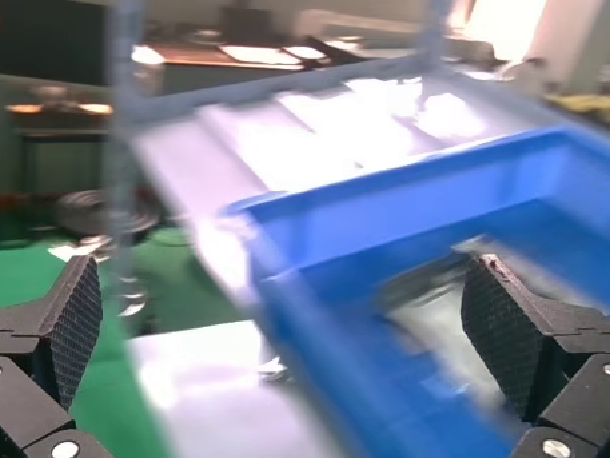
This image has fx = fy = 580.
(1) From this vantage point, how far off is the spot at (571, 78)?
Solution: The spot at (571, 78) sits about 281.7cm away.
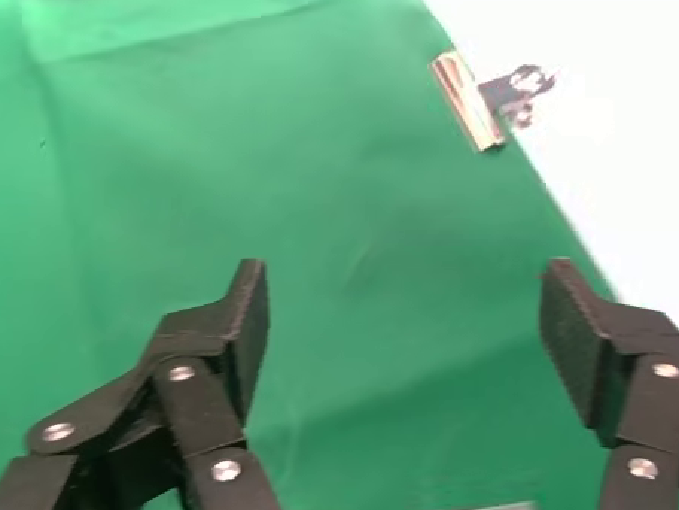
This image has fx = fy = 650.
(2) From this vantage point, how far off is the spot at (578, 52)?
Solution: The spot at (578, 52) sits about 39.4cm away.
